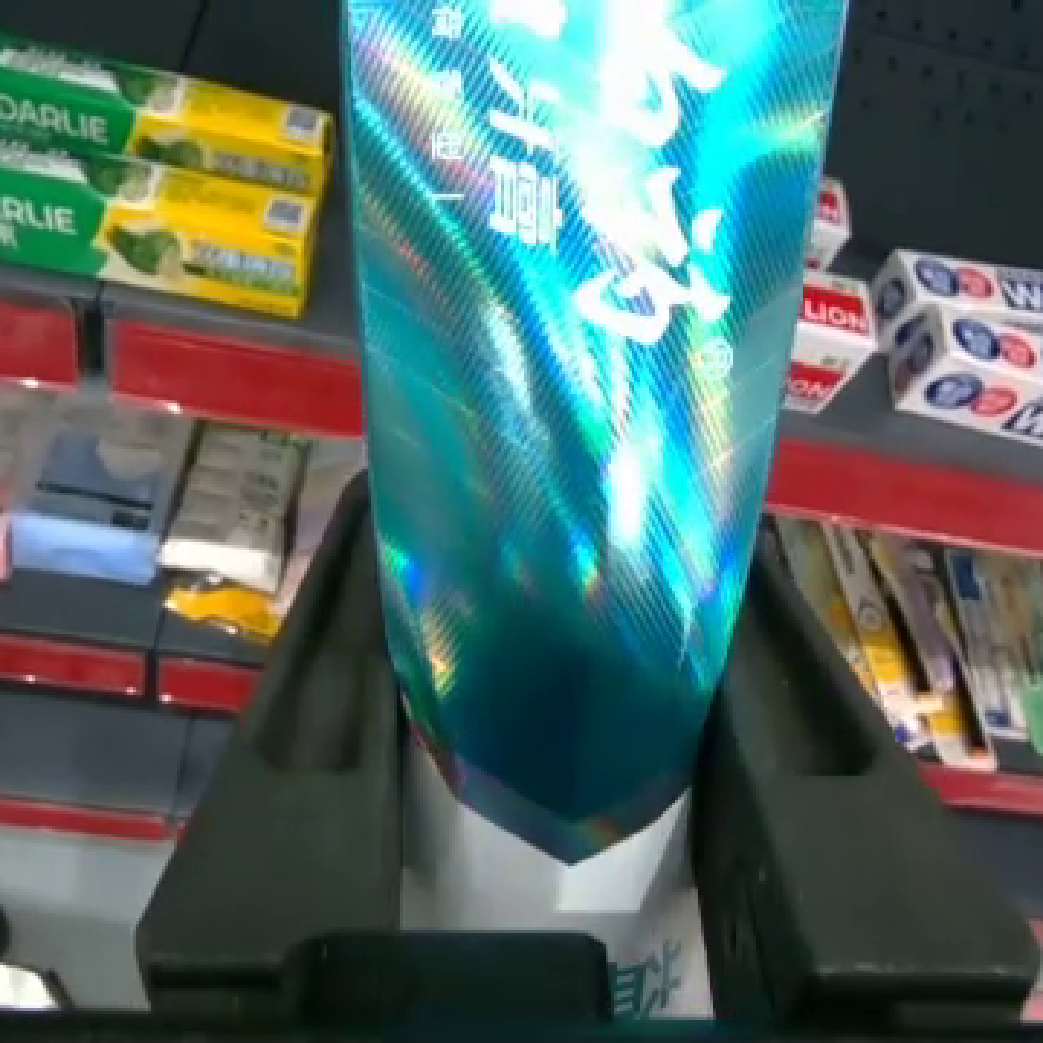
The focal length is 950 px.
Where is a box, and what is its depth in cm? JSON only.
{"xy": [117, 218], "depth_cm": 41.7}
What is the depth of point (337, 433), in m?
0.467
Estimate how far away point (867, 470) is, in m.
0.484
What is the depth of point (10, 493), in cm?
80.5
